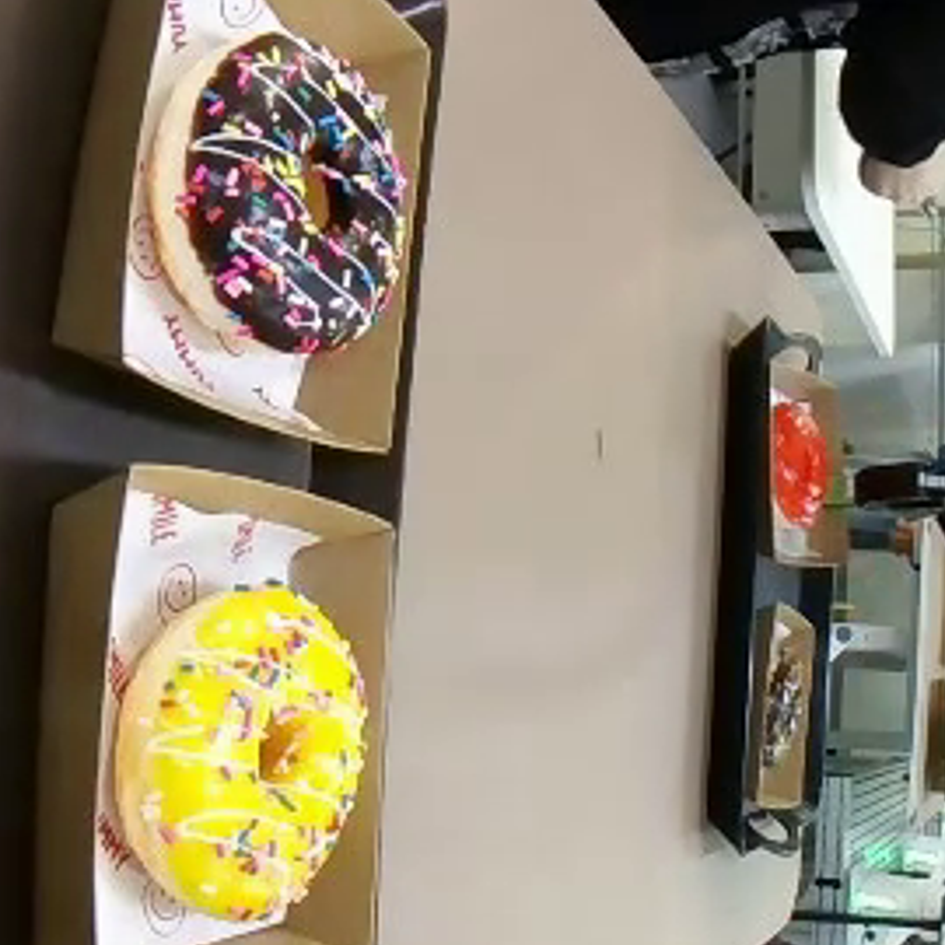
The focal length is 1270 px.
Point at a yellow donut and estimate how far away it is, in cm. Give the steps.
Pixel: (243, 708)
Edges: (241, 589), (241, 918)
Span in the image = 918 - 589 = 329 px
Real span ~ 9.0 cm
Depth = focal length * real span / span in the image = 1270 * 9.0 / 329 = 34.7 cm
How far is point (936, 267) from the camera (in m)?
4.417
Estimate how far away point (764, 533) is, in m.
0.877
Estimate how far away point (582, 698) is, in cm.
65.2
